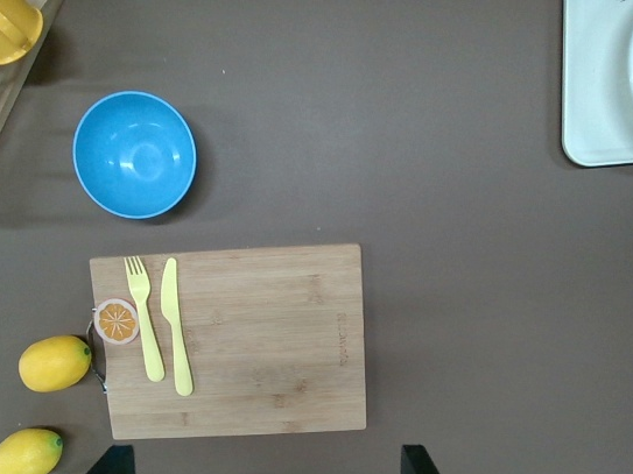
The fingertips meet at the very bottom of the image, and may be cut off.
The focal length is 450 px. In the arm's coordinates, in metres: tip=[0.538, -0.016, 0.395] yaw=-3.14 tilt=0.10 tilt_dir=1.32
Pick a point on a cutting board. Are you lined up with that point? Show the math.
Cutting board: at (272, 315)
Where the gripper would land: (297, 275)
Gap right in the picture ≈ -0.032 m
Gap up in the picture ≈ -0.049 m
Picture right, in the arm's axes = (cos(yaw), sin(yaw)) = (cos(-3.14), sin(-3.14)) = (-1.000, -0.002)
Picture up, in the arm's axes = (-sin(yaw), cos(yaw)) = (0.002, -1.000)
Move = gap right * picture right + gap up * picture up = -0.032 * (-1.000, -0.002) + (-0.049) * (0.002, -1.000) = (0.032, 0.049) m
Target = tip + move = (0.538, -0.016) + (0.032, 0.049) = (0.570, 0.033) m
Distance to move = sqrt(0.032^2 + 0.049^2) = 0.059 m
Lined up (within 0.02 m)? 0.059 >= 0.02, so no
